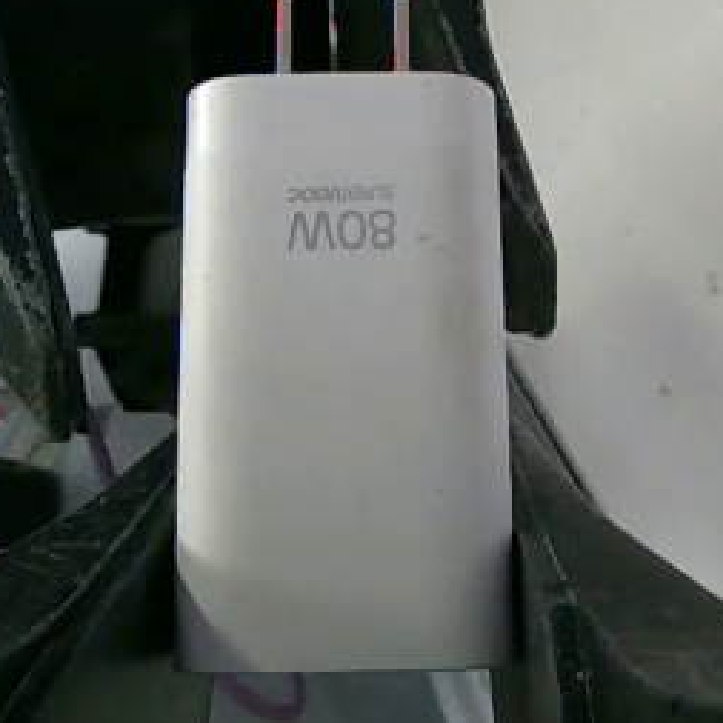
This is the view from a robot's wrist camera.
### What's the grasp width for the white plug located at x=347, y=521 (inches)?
It measures about 1.2 inches.

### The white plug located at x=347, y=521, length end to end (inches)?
2.2 inches, roughly.

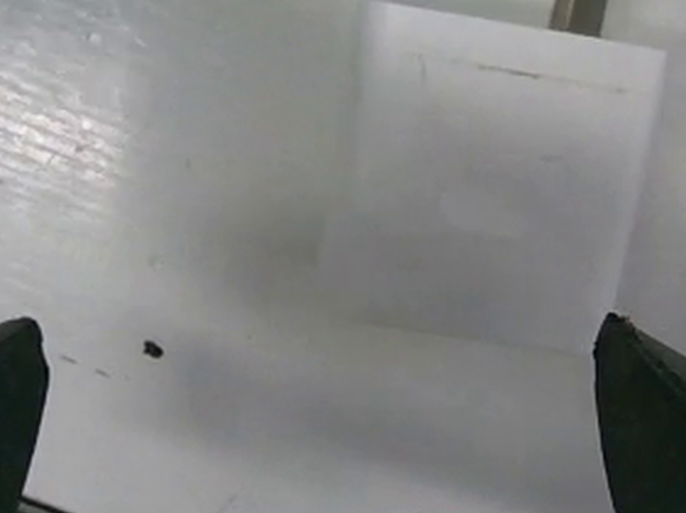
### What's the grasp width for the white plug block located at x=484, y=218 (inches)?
It measures about 2.0 inches.

